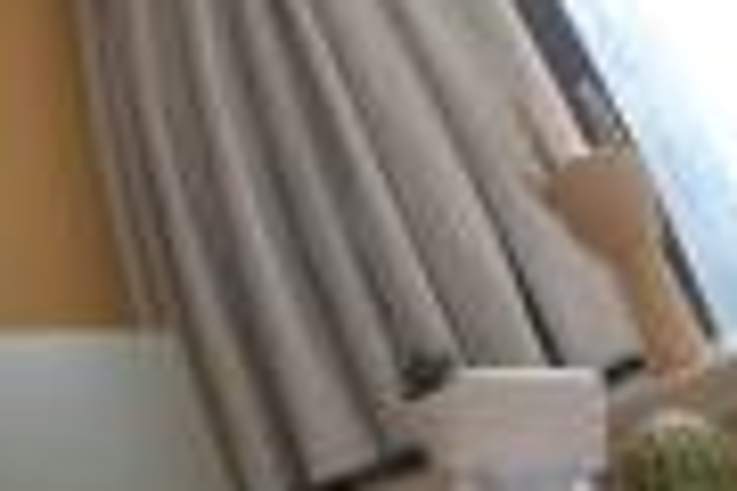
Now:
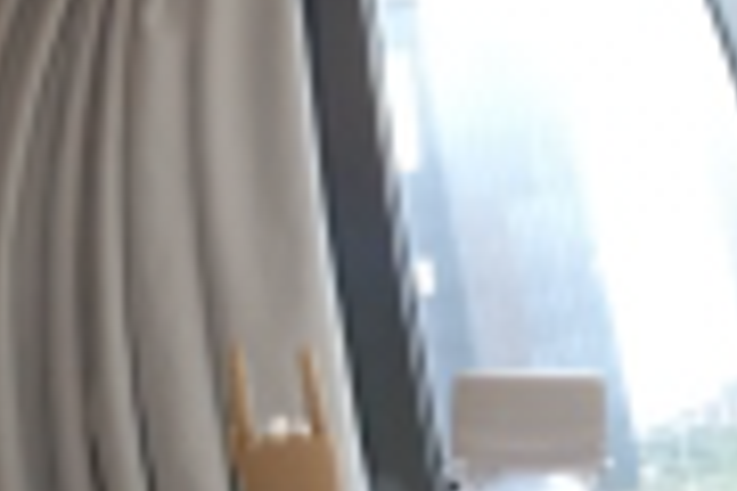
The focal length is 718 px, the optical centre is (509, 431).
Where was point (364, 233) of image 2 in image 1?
[554, 45]
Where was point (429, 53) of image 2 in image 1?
out of view
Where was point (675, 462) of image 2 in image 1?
out of view
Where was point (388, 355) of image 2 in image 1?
hidden
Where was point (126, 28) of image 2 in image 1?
out of view
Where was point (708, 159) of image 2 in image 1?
out of view
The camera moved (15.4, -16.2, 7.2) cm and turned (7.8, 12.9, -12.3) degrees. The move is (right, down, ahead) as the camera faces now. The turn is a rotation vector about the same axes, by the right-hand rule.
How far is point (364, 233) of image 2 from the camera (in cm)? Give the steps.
Same point in image 1: (554, 45)
Lens distortion: too large to triangulate
Depth by eye ≈ 97.1 cm
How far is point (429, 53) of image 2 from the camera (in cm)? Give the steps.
Same point in image 1: out of view, so can't triangulate
Depth by eye ≈ 109.5 cm
